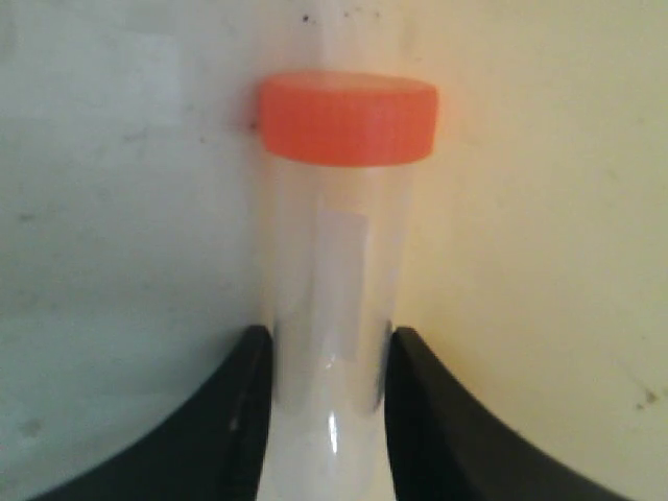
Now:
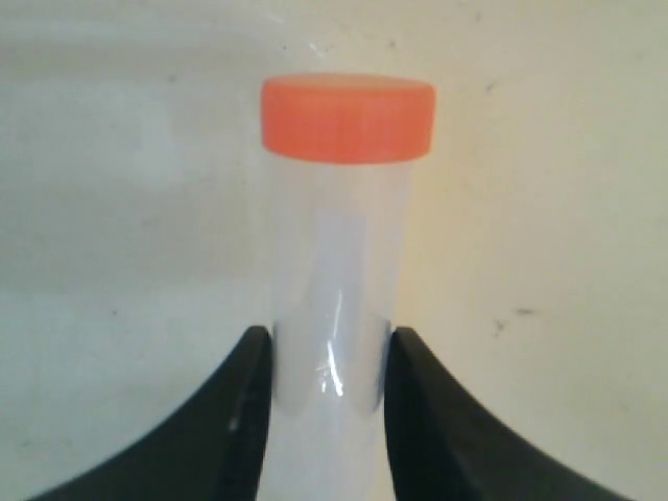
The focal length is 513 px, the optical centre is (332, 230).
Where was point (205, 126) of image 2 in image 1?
[194, 25]
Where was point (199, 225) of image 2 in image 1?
[174, 203]
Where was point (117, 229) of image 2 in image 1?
[20, 207]
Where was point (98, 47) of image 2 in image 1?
out of view
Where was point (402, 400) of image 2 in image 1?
on the gripper
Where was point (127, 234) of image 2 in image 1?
[41, 217]
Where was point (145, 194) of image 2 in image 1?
[76, 145]
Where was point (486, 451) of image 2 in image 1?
on the gripper
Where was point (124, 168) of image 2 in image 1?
[34, 93]
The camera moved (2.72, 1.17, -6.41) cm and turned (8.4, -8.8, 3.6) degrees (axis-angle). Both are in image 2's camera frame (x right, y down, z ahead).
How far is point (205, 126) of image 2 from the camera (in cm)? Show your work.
Same point in image 1: (194, 25)
Lens distortion: small
Without the rotation = (194, 25) rotated by (-8.4, 8.8, -3.6) degrees = (271, 118)
Disparity in x = 271 - 205 = 66 px
Pixels from centre = 271 - 332 = -61 px
Depth = (focal length × move right - pixels from centre × move ahead) / disparity = (513 × 2.72 - (-61) × (-6.41)) / 66 = (1395.36 - 391.01) / 66 = 1004.35 / 66 = 15.2 cm
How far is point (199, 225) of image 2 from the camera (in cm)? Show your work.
Same point in image 1: (174, 203)
Lens distortion: small
Without the rotation = (174, 203) rotated by (-8.4, 8.8, -3.6) degrees = (258, 285)
Disparity in y = 285 - 225 = 60 px
Pixels from centre = 285 - 230 = 55 px
Depth = (focal length × move down - pixels from centre × move ahead) / disparity = (513 × 1.17 - 55 × (-6.41)) / 60 = (600.21 - (-352.55)) / 60 = 952.76 / 60 = 15.9 cm
